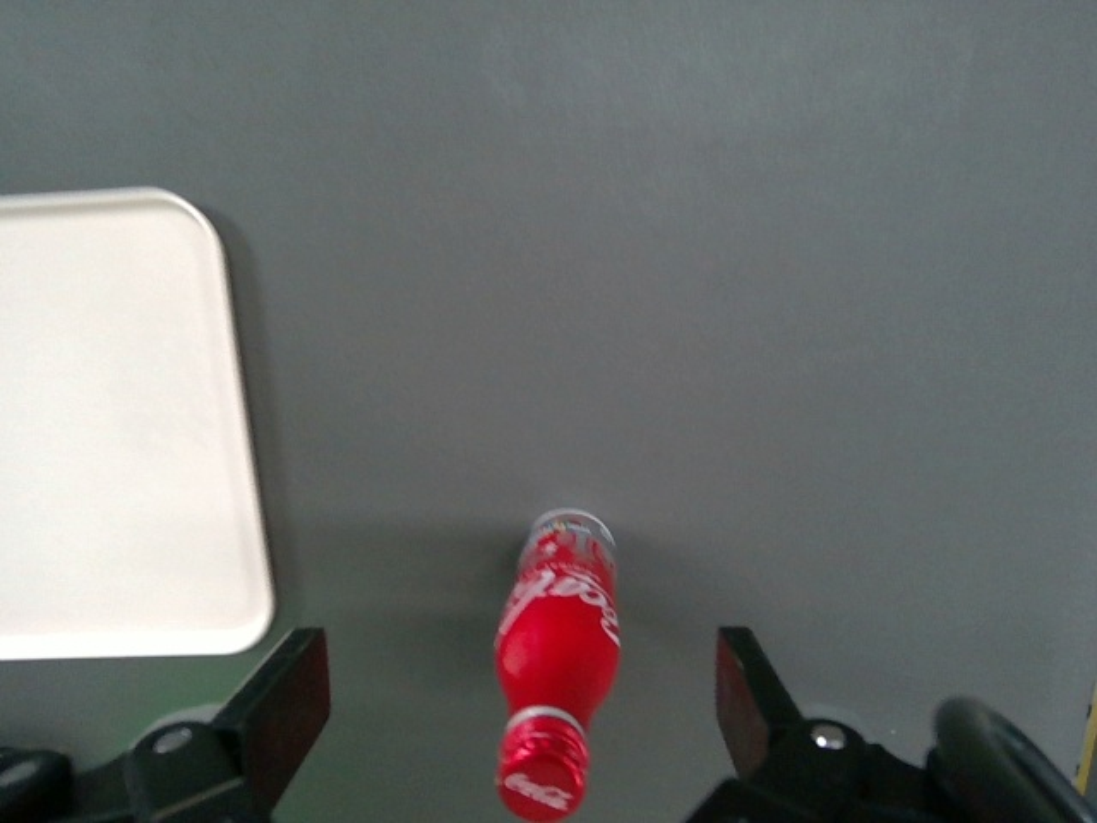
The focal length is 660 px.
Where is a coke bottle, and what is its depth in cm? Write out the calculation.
Position in the image: (557, 669)
Edges: (496, 666), (617, 666)
Size in the image = 617 - 496 = 121 px
True size: about 4.6 cm
Distance = focal length * true size / size in the image = 660 * 4.6 / 121 = 25.1 cm
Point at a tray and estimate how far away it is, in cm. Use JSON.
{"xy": [119, 419], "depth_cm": 37.2}
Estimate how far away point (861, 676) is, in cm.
38.6
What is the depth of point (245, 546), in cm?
38.2
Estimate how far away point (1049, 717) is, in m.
0.387
